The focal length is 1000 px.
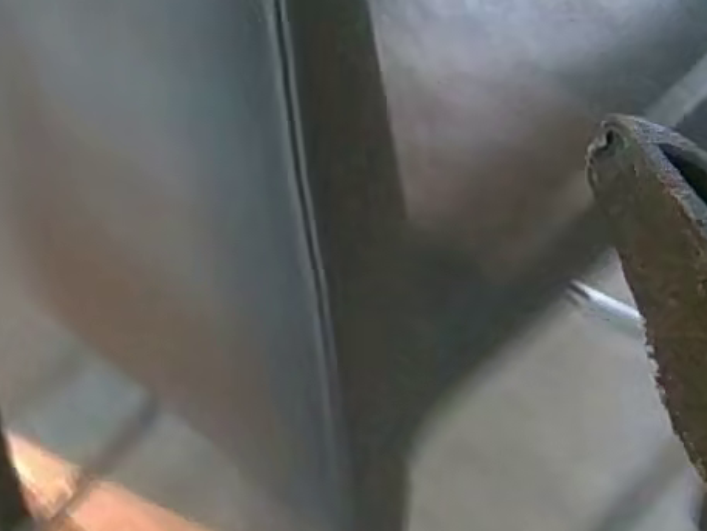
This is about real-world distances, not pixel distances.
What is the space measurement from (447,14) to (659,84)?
0.254ft

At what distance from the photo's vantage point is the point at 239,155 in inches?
7.84

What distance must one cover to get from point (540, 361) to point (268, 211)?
31.23 inches

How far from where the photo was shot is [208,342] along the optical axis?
0.858 feet

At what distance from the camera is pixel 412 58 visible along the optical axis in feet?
1.167

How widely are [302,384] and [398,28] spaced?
6.71 inches

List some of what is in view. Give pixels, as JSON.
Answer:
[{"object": "backrest", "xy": [16, 14]}]

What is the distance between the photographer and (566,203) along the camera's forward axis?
0.318m

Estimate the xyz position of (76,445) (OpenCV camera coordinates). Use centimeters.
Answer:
(-25.4, 16.7, 90.5)

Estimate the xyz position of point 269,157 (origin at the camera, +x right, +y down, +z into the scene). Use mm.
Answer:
(-17, -21, 197)

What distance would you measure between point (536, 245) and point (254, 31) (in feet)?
0.511

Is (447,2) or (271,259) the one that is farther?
(447,2)

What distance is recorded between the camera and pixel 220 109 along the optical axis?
0.629 feet

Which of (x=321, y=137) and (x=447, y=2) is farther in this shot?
(x=447, y=2)

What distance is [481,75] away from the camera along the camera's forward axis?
34.7cm

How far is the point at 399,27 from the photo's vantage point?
371mm

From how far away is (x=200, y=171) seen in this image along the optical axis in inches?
8.26
